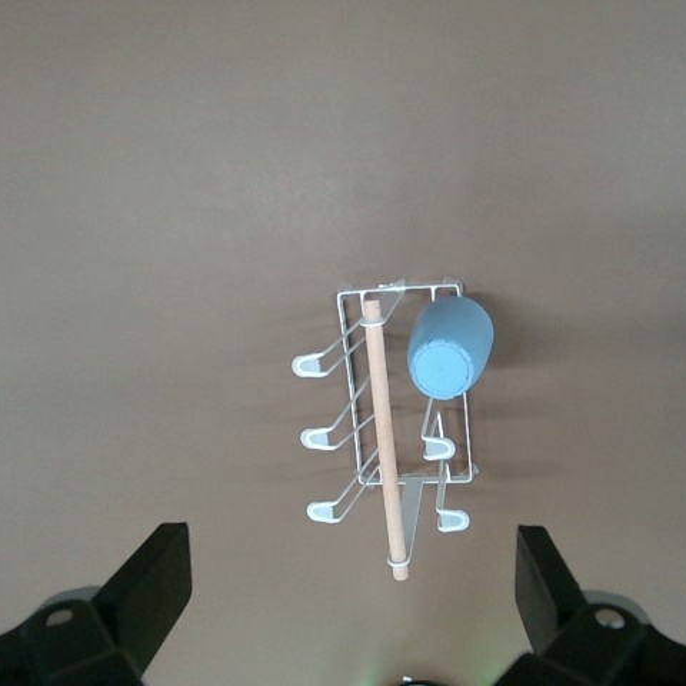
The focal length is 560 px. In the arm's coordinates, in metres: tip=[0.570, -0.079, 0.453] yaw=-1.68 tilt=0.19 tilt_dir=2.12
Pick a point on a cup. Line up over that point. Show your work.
Cup: at (449, 348)
Where the gripper would land: (428, 352)
Error right in the picture: about 0.017 m
Error up in the picture: about 0.005 m
Picture right, in the arm's axes = (cos(yaw), sin(yaw)) = (cos(-1.68), sin(-1.68)) = (-0.109, -0.994)
Picture up, in the arm's axes = (-sin(yaw), cos(yaw)) = (0.994, -0.109)
Move = error right * picture right + error up * picture up = 0.017 * (-0.109, -0.994) + 0.005 * (0.994, -0.109) = (0.003, -0.017) m
Target = tip + move = (0.570, -0.079) + (0.003, -0.017) = (0.573, -0.096) m
Length of the move = sqrt(0.003^2 + (-0.017)^2) = 0.017 m
Lined up already (within 0.02 m)? 0.017 < 0.02, so yes
